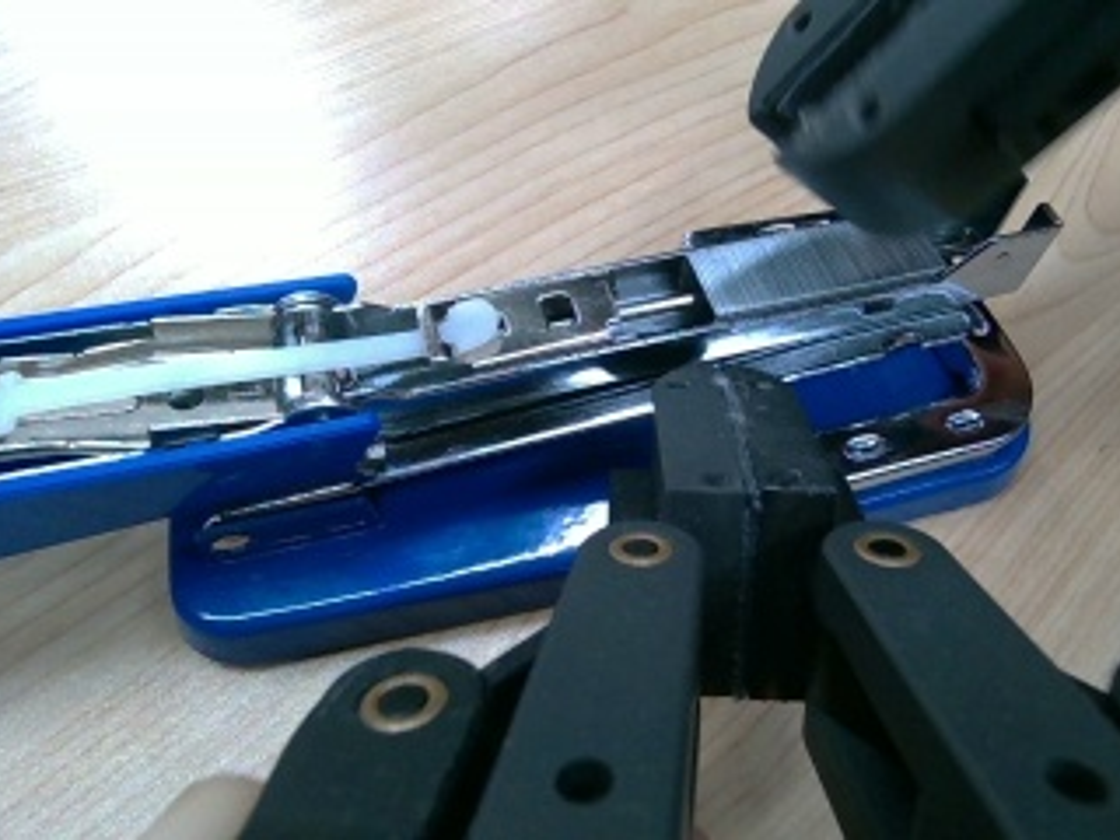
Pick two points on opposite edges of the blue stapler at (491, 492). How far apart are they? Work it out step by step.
Physical size ≈ 4.2 cm
Endpoints: (465, 297), (507, 609)
Size in the image = √((507 − 465)² + (609 − 297)²) = 315 px
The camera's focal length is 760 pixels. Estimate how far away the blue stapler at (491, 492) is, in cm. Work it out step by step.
Distance from the camera = focal length × physical size ÷ size in the image = 760 × 4.2 ÷ 315 = 10.1 cm
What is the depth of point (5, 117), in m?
0.159
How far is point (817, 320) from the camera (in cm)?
11.2
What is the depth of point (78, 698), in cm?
9.7
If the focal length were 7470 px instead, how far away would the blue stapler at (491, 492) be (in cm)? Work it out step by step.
Distance from the camera = focal length × physical size ÷ size in the image = 7470 × 4.2 ÷ 315 = 99.6 cm
